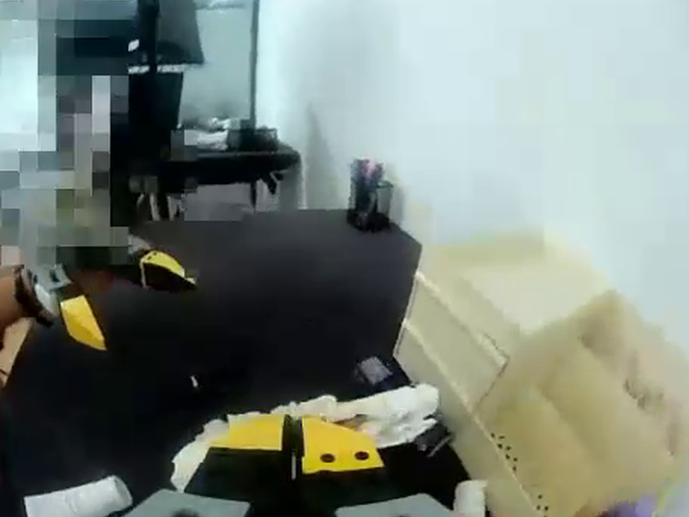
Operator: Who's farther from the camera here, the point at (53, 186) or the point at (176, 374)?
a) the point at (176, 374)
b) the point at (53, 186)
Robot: a)
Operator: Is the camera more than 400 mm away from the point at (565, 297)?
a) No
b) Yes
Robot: a)
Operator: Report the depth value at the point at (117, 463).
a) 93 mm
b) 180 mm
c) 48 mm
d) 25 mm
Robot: b)
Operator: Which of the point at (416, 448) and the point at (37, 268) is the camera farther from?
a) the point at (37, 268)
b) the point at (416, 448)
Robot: b)
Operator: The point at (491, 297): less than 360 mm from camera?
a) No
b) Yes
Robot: b)
